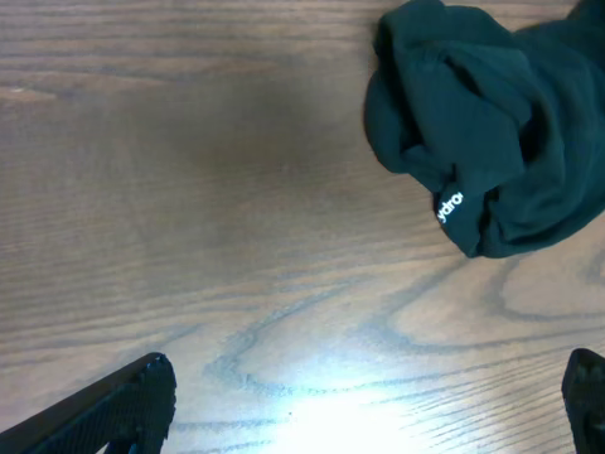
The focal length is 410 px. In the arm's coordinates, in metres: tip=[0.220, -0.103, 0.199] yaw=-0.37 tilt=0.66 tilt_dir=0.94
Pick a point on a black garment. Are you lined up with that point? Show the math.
Black garment: at (493, 101)
Spot straight below the gripper: (302, 324)
Gap right in the image ≈ 0.105 m
Gap up in the image ≈ 0.137 m
Image right, in the arm's axes = (cos(yaw), sin(yaw)) = (cos(-0.37), sin(-0.37)) = (0.932, -0.362)
Image up, in the arm's axes = (-sin(yaw), cos(yaw)) = (0.362, 0.932)
Move = gap right · image right + gap up · image up = 0.105 · (0.932, -0.362) + 0.137 · (0.362, 0.932) = (0.147, 0.090) m
New position = tip + move = (0.220, -0.103) + (0.147, 0.090) = (0.367, -0.013) m
Distance to move = √(0.147² + 0.090²) = 0.172 m
Lined up (within 0.02 m)? 0.172 ≥ 0.02, so no
